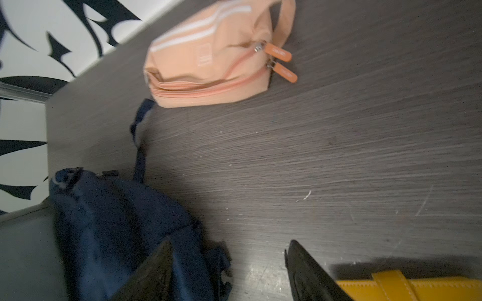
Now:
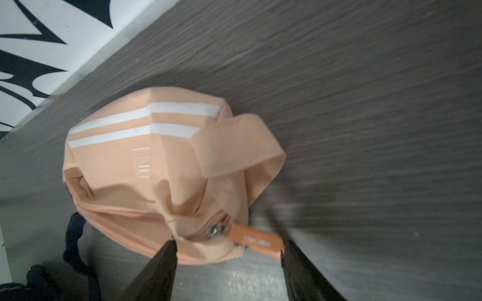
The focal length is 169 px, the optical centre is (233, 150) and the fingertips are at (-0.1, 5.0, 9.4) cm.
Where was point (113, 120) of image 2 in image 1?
[187, 27]
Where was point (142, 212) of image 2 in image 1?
[200, 83]
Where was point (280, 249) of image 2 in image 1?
[289, 57]
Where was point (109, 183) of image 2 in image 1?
[176, 74]
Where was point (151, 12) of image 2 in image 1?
out of view
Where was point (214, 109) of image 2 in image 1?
out of view
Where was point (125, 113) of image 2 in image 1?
[197, 21]
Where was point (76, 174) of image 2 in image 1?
[153, 71]
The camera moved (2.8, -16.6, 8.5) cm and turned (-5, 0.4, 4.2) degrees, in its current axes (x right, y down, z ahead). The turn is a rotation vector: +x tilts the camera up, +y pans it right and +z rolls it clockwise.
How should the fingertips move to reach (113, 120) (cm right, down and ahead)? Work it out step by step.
Match in image 1: (187, 27)
Lens distortion: small, but non-square pixels can throw off triangulation
Depth ≈ 14.4 cm
Right of the camera ≈ -10.2 cm
Down from the camera ≈ -2.4 cm
Offset = (right, down, depth) - fingertips = (-10.2, -2.4, 14.4) - (-0.1, 5.0, 9.4) = (-10.1, -7.4, 5.0) cm
Is that point where the fingertips would close? no
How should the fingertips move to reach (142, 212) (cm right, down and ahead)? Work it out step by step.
Match in image 1: (200, 83)
Lens distortion: small, but non-square pixels can throw off triangulation
Depth ≈ 14.9 cm
Right of the camera ≈ -8.0 cm
Down from the camera ≈ 5.1 cm
Offset = (right, down, depth) - fingertips = (-8.0, 5.1, 14.9) - (-0.1, 5.0, 9.4) = (-7.9, 0.1, 5.5) cm
Is that point where the fingertips would close? no
